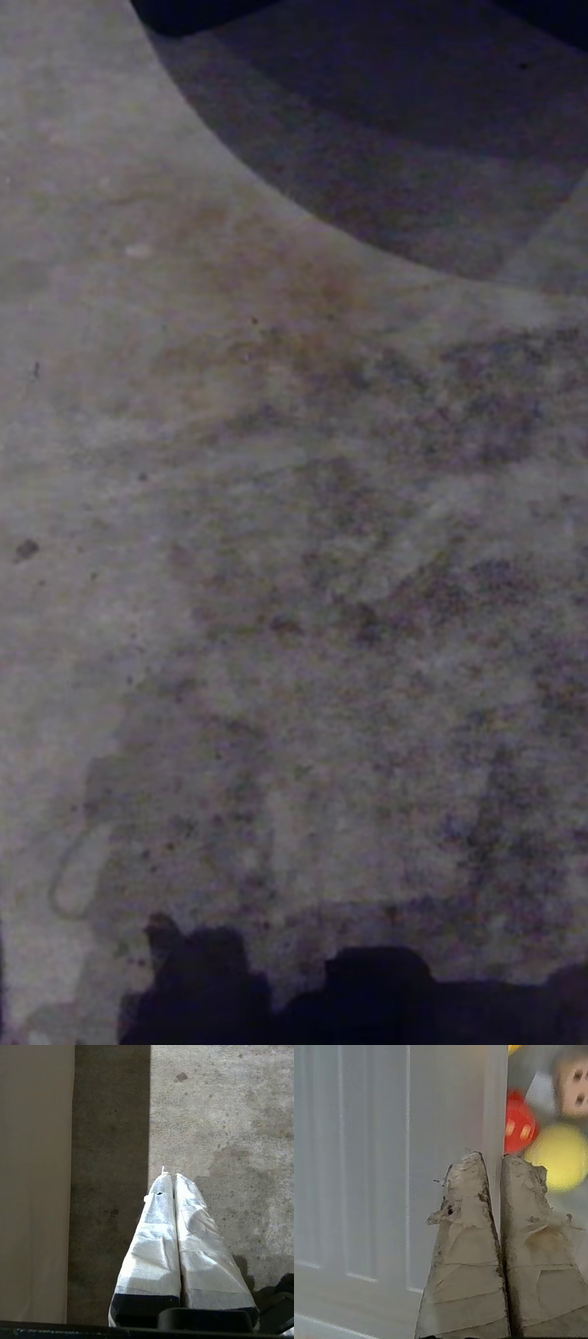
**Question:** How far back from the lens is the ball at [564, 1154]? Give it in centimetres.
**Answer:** Somewhere near 34.2cm.

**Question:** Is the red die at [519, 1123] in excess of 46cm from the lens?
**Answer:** No.

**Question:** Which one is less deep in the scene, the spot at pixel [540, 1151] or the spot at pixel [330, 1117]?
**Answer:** The nearer one is the spot at pixel [330, 1117].

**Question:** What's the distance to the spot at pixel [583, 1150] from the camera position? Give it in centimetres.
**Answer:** Around 34.9cm.

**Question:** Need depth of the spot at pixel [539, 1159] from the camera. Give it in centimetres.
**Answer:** Close to 34.5cm.

